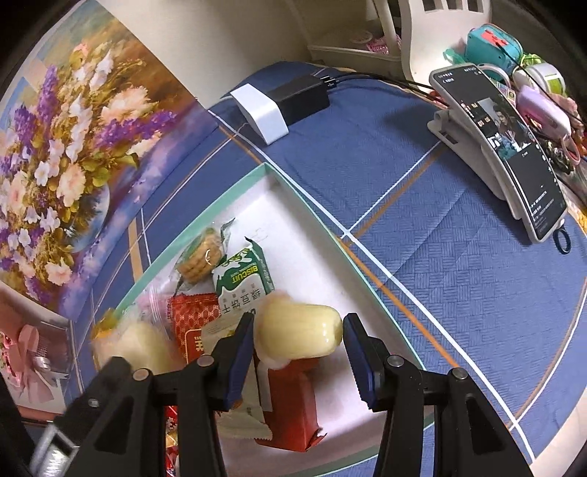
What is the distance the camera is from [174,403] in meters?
0.061

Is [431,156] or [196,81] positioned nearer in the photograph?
[431,156]

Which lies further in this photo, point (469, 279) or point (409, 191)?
point (409, 191)

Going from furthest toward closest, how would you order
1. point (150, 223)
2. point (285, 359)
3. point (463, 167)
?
point (150, 223)
point (463, 167)
point (285, 359)

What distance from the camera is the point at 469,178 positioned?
0.145 meters

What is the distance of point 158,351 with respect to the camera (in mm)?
132

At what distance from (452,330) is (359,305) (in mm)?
71

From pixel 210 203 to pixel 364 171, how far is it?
0.173 m

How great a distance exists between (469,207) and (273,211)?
0.567 feet

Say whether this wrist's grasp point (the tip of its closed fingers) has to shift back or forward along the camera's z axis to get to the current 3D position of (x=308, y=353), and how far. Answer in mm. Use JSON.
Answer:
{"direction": "back", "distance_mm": 21}

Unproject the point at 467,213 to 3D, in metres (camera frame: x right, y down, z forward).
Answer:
(0.135, -0.036, 0.139)

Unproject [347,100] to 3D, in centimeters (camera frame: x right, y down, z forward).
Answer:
(6.2, -19.4, 22.2)

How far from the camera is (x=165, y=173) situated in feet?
1.008

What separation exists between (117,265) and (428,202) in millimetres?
450

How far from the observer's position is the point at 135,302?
20.9 centimetres

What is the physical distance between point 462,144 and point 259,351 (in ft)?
0.786

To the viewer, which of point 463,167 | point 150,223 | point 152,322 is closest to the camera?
point 463,167

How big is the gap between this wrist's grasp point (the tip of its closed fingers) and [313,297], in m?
0.037

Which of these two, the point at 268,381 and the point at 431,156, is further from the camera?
the point at 431,156

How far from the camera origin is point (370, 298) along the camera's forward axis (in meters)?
0.144

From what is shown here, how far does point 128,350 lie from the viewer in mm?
118

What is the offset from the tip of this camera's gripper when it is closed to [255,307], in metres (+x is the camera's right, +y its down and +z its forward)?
(-0.030, -0.003, 0.020)

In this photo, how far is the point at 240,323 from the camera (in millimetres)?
106

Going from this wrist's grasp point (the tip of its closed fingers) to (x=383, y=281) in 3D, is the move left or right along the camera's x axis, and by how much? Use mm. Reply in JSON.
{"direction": "right", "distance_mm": 60}

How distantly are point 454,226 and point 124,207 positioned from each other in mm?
453

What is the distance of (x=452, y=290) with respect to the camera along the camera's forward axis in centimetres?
12.9

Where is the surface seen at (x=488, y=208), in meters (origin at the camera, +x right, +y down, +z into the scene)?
(0.157, -0.040, 0.132)
